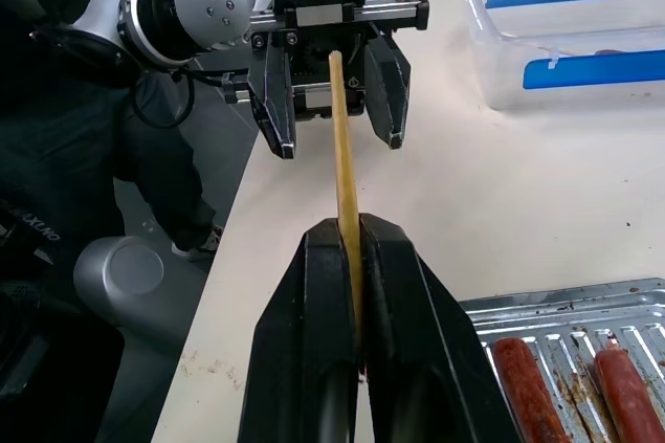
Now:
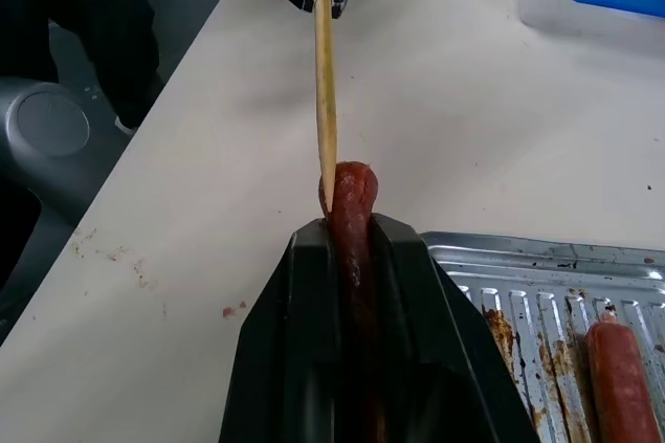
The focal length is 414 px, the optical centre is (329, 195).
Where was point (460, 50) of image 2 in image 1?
[445, 146]
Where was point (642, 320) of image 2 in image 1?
[642, 342]
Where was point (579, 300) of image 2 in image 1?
[583, 335]
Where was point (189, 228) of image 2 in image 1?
hidden
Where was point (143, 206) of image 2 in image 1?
[226, 327]
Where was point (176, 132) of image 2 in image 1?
[239, 264]
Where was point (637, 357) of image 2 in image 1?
[633, 374]
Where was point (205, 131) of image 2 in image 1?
[260, 258]
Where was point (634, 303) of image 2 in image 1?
[631, 328]
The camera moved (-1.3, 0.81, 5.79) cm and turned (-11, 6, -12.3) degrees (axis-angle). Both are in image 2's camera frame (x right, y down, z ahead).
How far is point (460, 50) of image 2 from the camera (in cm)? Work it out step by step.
In image 1: (445, 146)
Lens distortion: small
With the camera's turn undone = (445, 146) rotated by (11, -6, 12.3) degrees = (419, 87)
Disparity in x = 419 - 460 = -41 px
Pixels from centre = 419 - 329 = 90 px
Depth = (focal length * move right - pixels from centre * move ahead) / disparity = (414 * (-1.3) - 90 * 5.79) / (-41) = (-538.2 - 521.1) / (-41) = -1059.3 / (-41) = 25.8 cm
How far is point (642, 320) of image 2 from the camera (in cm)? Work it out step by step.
In image 1: (642, 342)
Lens distortion: small
With the camera's turn undone = (642, 342) rotated by (11, -6, 12.3) degrees = (539, 302)
Disparity in x = 539 - 642 = -103 px
Pixels from centre = 539 - 329 = 210 px
Depth = (focal length * move right - pixels from centre * move ahead) / disparity = (414 * (-1.3) - 210 * 5.79) / (-103) = (-538.2 - 1215.9) / (-103) = -1754.1 / (-103) = 17.0 cm
